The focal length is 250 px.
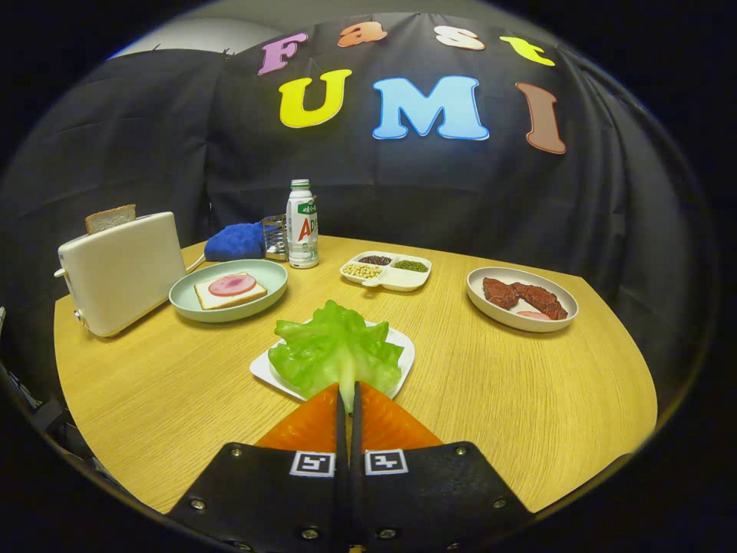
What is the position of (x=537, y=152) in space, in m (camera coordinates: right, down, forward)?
(0.477, -0.398, 0.493)

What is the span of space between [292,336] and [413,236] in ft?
2.015

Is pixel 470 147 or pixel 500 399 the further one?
pixel 470 147

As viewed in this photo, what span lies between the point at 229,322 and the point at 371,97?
32.47 inches

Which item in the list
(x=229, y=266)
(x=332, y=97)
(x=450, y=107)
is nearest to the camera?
(x=229, y=266)

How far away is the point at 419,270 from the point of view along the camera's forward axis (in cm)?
47.9

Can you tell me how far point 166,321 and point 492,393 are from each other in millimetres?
437

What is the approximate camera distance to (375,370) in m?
0.166

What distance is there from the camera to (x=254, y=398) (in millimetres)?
186

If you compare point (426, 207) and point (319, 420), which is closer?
point (319, 420)

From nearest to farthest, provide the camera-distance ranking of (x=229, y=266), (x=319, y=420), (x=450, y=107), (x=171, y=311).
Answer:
(x=319, y=420), (x=171, y=311), (x=229, y=266), (x=450, y=107)

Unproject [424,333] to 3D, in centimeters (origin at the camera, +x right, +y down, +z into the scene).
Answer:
(6.9, 8.0, 29.6)

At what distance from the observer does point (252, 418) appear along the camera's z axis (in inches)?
6.39

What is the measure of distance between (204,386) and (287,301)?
209mm

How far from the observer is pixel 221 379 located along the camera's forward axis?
7.83 inches

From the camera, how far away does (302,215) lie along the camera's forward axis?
0.464m

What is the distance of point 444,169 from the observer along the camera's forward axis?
2.056 feet

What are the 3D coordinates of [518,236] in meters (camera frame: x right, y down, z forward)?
(0.429, -0.132, 0.620)

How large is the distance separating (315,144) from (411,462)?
36.41 inches

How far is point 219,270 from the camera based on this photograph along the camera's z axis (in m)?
0.413

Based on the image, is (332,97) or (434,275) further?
(332,97)

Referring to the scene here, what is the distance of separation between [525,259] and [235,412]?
0.769 meters

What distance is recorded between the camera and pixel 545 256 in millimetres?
606
